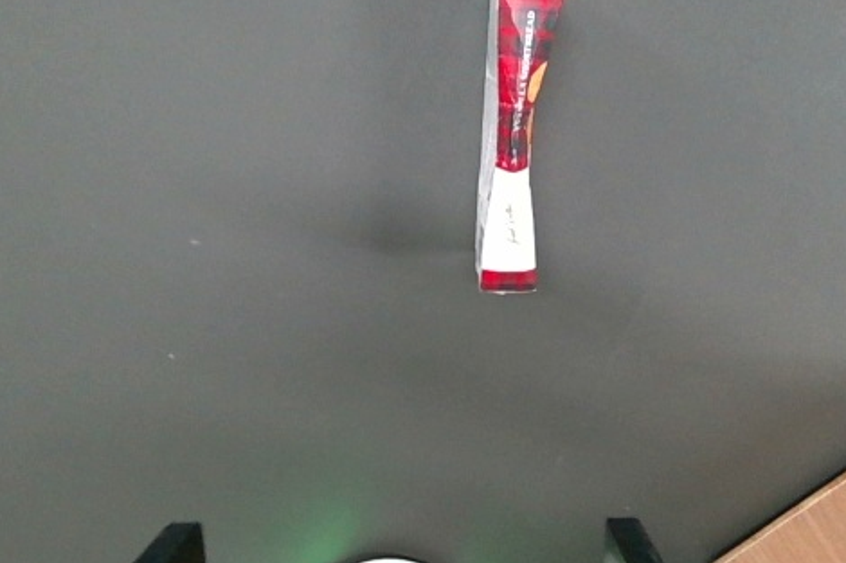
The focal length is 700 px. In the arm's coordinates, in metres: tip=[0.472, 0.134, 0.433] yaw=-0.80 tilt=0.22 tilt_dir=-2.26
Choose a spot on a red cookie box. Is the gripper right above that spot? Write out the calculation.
Red cookie box: at (512, 134)
Where the gripper would land: (418, 167)
Gap right in the image ≈ 0.062 m
Gap up in the image ≈ 0.043 m
Image right, in the arm's axes = (cos(yaw), sin(yaw)) = (cos(-0.80), sin(-0.80)) = (0.697, -0.717)
Image up, in the arm's axes = (-sin(yaw), cos(yaw)) = (0.717, 0.697)
Move = gap right × image right + gap up × image up = 0.062 × (0.697, -0.717) + 0.043 × (0.717, 0.697) = (0.074, -0.014) m
Target = tip + move = (0.472, 0.134) + (0.074, -0.014) = (0.546, 0.120) m
Distance to move = √(0.074² + (-0.014)²) = 0.075 m
Lined up (within 0.02 m)? 0.075 ≥ 0.02, so no
